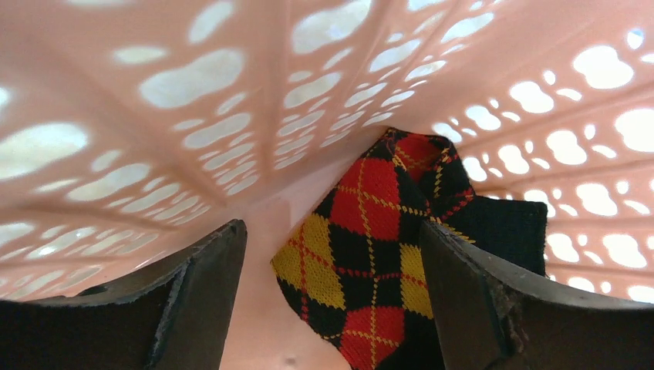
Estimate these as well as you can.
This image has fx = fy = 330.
> How far must I translate sideways so my jaws align with the black sock near (500, 227)? Reply in plain English.
Probably 71 millimeters to the right.
> Tell me how far into the scene the black sock near (500, 227) sits, measured from the camera. Reply in plain English.
Close to 139 millimeters.
